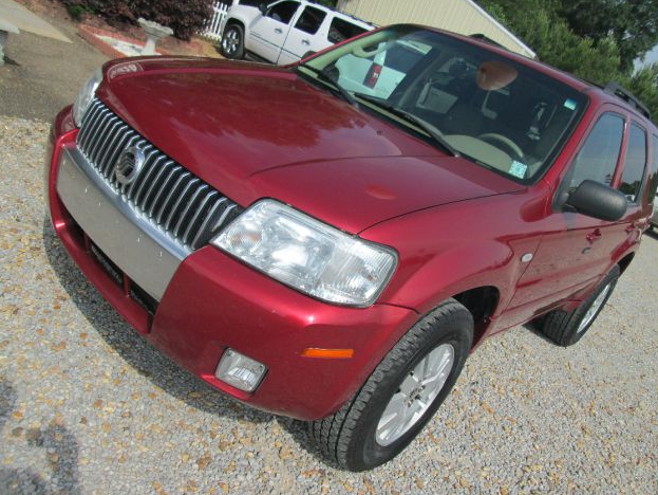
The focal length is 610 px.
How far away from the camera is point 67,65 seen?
7.57 m

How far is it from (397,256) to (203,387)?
49.3 inches

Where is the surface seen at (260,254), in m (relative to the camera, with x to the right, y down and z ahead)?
(-0.23, 0.02, 2.01)

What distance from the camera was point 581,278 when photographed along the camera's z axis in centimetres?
391

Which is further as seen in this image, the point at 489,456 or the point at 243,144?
the point at 489,456

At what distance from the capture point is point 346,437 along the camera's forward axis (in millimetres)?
2342

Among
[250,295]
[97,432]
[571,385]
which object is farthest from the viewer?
[571,385]

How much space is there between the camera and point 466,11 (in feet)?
69.5

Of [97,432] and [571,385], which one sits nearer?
[97,432]

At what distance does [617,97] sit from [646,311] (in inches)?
171

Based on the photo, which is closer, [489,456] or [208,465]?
[208,465]

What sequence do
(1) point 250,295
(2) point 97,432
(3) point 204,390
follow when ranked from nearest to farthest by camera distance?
(1) point 250,295
(2) point 97,432
(3) point 204,390

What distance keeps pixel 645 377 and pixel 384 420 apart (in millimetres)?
3600

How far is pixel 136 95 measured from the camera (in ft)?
8.39

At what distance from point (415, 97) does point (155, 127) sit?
4.94 feet

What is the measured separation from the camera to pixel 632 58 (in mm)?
49373

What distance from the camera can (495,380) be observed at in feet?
13.0

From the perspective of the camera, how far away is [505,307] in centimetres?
293

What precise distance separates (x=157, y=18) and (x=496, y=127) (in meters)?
9.65

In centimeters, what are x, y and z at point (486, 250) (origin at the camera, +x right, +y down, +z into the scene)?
(63, 1, 242)

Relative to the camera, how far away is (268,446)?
259 centimetres

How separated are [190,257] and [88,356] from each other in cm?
100

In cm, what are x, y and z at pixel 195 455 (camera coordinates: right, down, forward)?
(-53, 82, 240)
